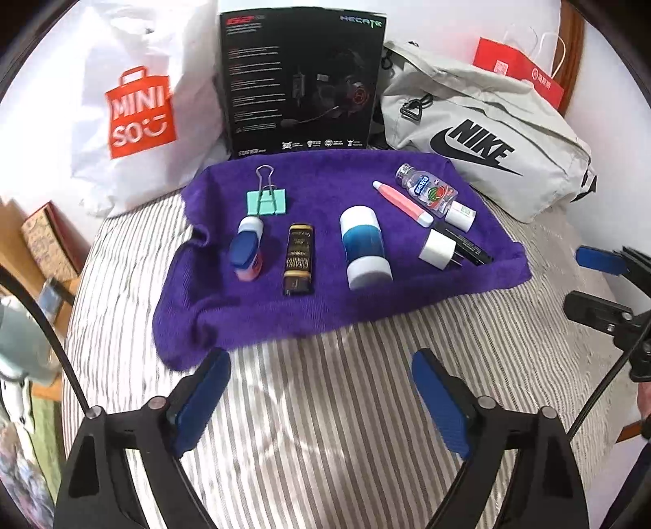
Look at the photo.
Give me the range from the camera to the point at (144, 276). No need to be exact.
The point at (144, 276) has a depth from the camera of 22 centimeters.
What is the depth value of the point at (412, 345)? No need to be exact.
In camera coordinates, the point at (412, 345) has a depth of 19 centimeters.
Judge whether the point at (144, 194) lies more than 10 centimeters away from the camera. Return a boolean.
True
